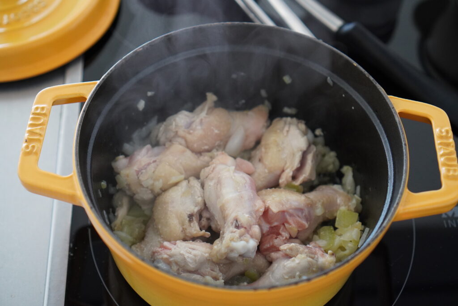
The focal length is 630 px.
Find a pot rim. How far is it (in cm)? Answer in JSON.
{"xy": [352, 258], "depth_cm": 37.4}
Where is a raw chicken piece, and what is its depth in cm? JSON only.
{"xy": [203, 263], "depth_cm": 43.3}
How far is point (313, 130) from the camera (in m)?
0.537
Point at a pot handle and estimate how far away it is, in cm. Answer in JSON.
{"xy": [37, 137], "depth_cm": 40.8}
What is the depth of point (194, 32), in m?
0.477
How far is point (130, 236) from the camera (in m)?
0.469
